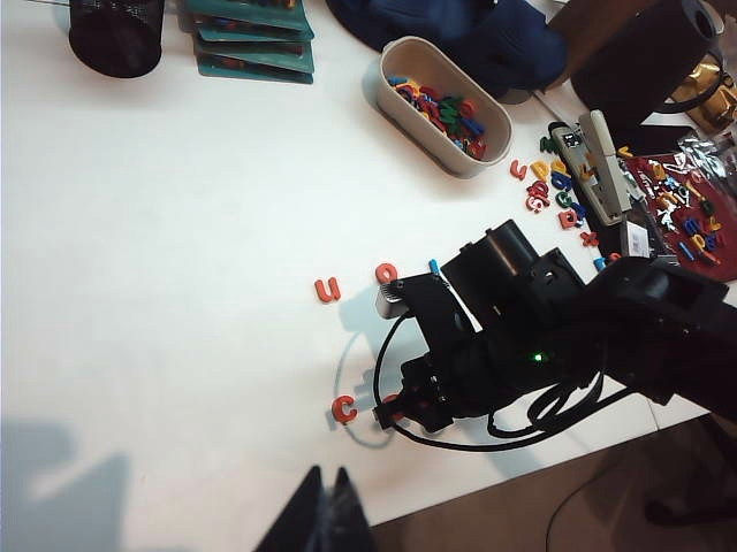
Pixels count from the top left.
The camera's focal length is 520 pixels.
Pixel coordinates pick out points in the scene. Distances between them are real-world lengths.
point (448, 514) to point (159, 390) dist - 99.1 centimeters
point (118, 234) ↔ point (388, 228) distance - 27.1 centimeters
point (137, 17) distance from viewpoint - 49.8 centimeters
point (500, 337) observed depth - 34.8 centimeters
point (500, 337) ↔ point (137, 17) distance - 44.8 centimeters
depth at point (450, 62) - 66.0 centimeters
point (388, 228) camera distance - 58.6 centimeters
